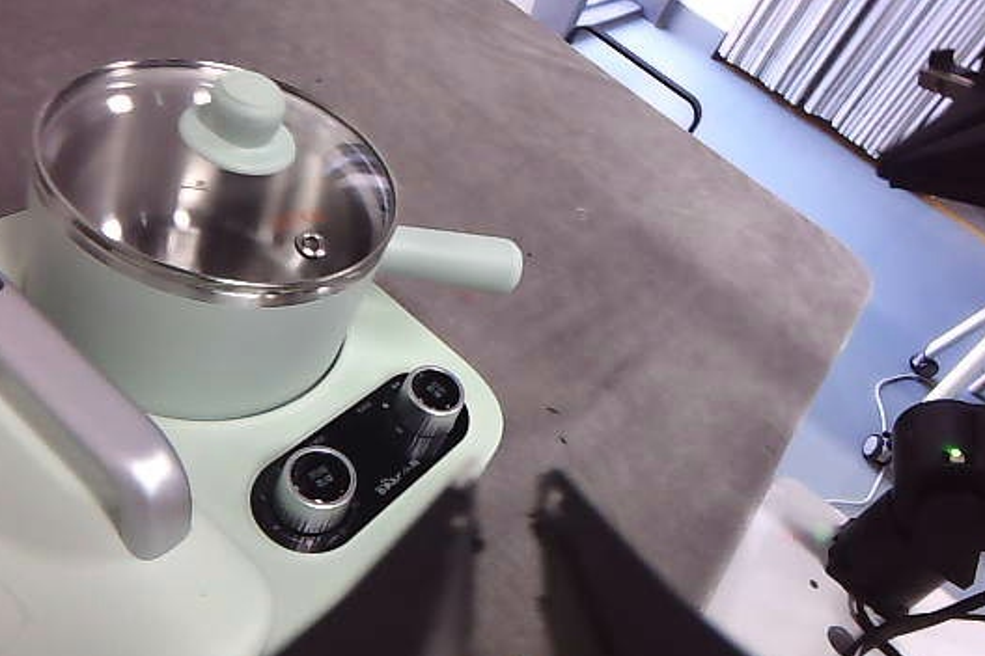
Would you say the steamer @ column 196, row 299 is left or right of the gripper? left
For this image, determine the depth of the steamer @ column 196, row 299. about 0.337 m
